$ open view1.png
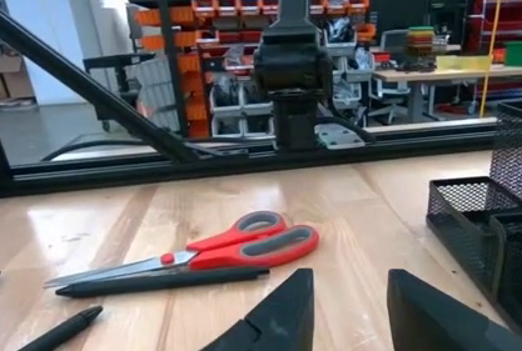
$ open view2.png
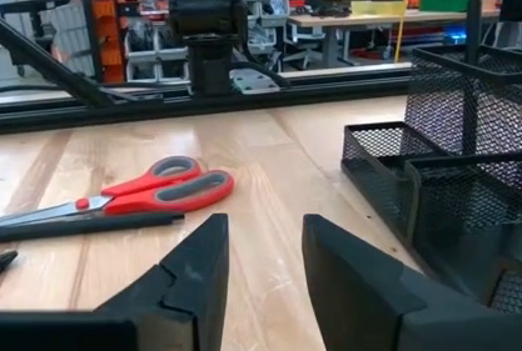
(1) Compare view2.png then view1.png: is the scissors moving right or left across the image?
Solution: right
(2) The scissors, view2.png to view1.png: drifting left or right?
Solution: right
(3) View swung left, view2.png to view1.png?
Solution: yes
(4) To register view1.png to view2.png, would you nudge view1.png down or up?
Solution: up
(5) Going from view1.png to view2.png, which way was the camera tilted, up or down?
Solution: down
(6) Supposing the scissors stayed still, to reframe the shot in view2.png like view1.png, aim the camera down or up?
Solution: up
